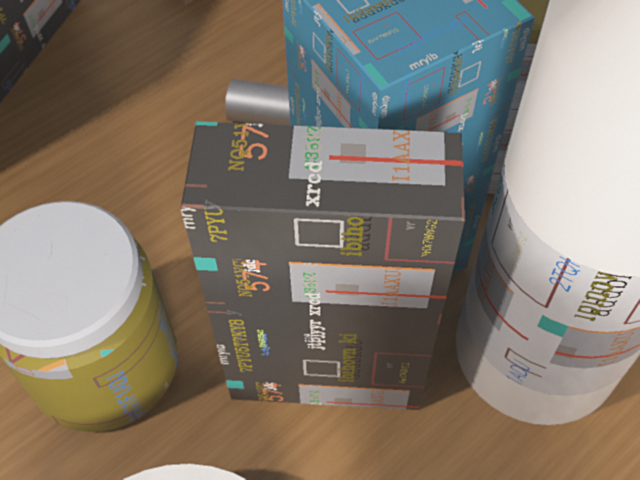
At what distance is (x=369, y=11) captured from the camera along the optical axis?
32.9 centimetres

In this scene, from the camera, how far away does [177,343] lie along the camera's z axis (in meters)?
0.47

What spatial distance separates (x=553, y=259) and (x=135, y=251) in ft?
0.59

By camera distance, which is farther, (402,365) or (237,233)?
(402,365)

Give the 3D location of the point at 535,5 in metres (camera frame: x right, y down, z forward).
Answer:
(0.104, -0.113, 0.413)

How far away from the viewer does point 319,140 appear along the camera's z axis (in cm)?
31.1

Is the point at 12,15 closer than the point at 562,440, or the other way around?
the point at 562,440

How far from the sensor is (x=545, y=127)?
0.929ft

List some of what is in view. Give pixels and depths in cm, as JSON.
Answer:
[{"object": "box", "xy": [324, 257], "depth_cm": 32.0}]

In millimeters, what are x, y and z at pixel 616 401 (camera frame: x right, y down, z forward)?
(155, 84, 448)

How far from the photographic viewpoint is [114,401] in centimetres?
41.1

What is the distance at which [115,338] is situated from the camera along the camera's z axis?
37.5 cm

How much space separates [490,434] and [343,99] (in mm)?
198

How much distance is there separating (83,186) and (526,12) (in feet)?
0.99

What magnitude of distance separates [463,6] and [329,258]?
110 millimetres

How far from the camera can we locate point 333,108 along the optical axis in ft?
1.18

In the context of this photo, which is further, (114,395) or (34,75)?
(34,75)

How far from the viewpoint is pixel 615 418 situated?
0.44 metres
